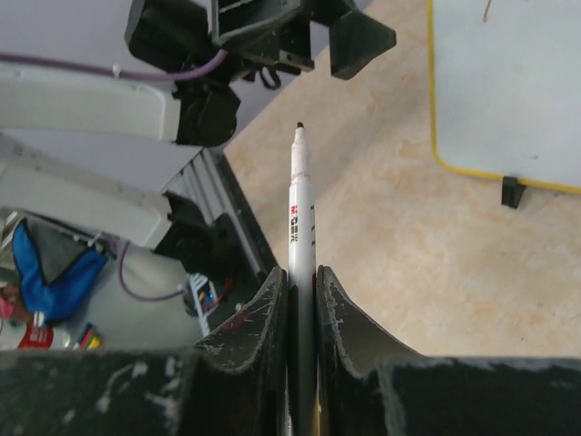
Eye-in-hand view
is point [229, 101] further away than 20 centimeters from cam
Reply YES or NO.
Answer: YES
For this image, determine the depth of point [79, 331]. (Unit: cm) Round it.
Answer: The depth is 82 centimeters.
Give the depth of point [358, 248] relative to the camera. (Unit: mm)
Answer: Roughly 502 millimeters from the viewpoint.
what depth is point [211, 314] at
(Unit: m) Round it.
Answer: Around 0.60 meters.
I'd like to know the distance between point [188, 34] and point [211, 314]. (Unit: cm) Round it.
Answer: Looks like 40 centimeters.
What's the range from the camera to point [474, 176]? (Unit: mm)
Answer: I'd estimate 444 millimeters.
